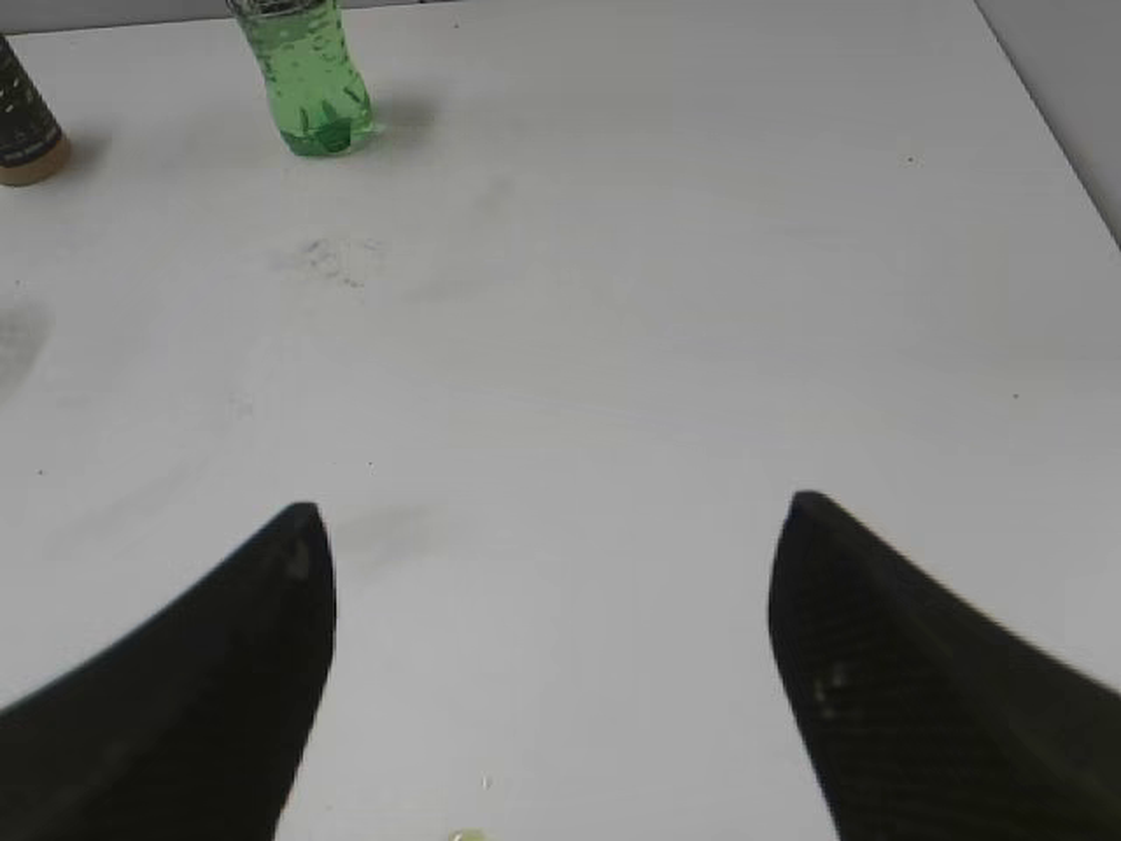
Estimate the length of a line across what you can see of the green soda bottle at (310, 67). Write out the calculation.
Physical size ~ 5.1 cm
Edges: (266, 84), (347, 53)
Size in pixels = sqrt((347 - 266)**2 + (84 - 53)**2) = 87 px
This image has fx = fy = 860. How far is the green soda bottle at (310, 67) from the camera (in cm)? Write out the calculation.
Depth = focal length * physical size / size in pixels = 860 * 5.1 / 87 = 50.4 cm
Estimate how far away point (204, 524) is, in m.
0.390
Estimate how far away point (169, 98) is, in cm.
58.1
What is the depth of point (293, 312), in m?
0.462
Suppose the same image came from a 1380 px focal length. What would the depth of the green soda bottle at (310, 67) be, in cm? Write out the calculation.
Depth = focal length * physical size / size in pixels = 1380 * 5.1 / 87 = 80.9 cm
